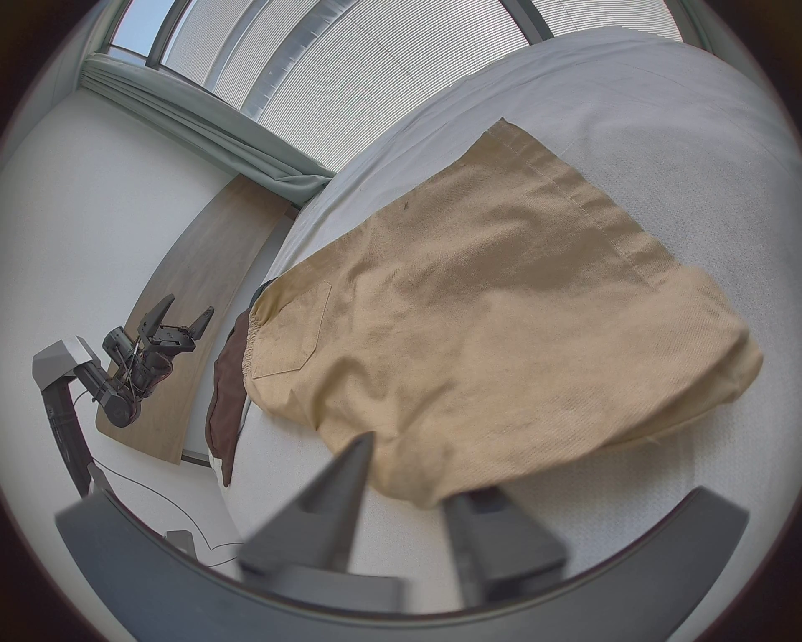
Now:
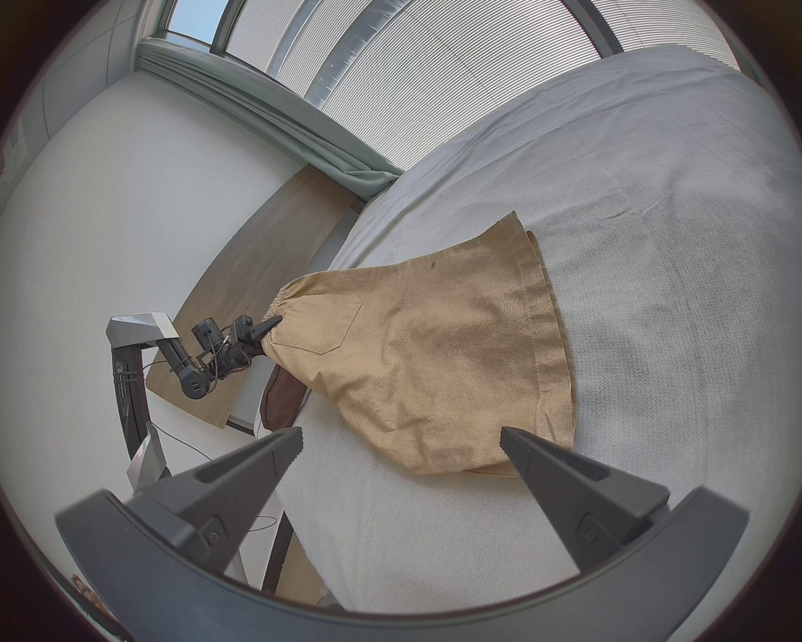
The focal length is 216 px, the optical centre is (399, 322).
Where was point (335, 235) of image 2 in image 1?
[271, 245]
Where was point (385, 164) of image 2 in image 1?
[317, 167]
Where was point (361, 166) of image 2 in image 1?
[293, 172]
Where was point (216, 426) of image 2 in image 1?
[171, 462]
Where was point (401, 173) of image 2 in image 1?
[333, 175]
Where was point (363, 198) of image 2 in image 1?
[297, 204]
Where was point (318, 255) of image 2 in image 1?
[254, 267]
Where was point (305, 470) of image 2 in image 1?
[249, 494]
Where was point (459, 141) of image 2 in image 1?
[386, 138]
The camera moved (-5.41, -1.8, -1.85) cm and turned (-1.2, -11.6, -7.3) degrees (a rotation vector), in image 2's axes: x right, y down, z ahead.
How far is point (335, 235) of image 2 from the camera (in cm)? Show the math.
Match in image 1: (271, 245)
Lens distortion: too large to triangulate
Depth by eye ~ 118.2 cm
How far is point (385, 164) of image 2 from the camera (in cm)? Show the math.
Match in image 1: (317, 167)
Lens distortion: too large to triangulate
Depth by eye ~ 106.4 cm
